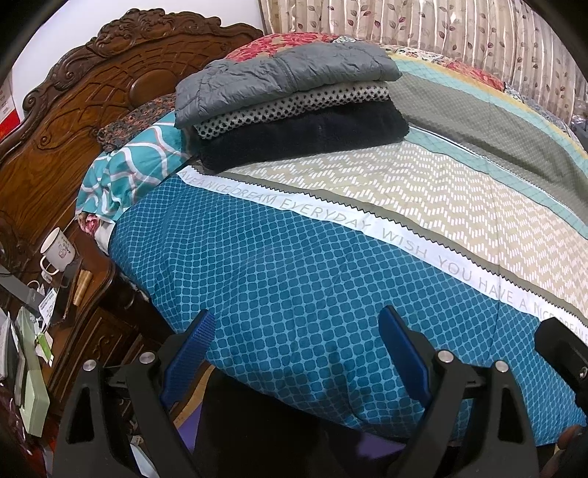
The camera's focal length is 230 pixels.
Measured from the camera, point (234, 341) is 22 cm away.
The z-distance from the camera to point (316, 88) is 34 cm.
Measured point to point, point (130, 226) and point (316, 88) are 43 cm apart.
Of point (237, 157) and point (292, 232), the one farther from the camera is point (237, 157).
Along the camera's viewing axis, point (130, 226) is 33 cm out.
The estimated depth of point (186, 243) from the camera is 31 cm.
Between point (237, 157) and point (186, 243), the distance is 21 cm.
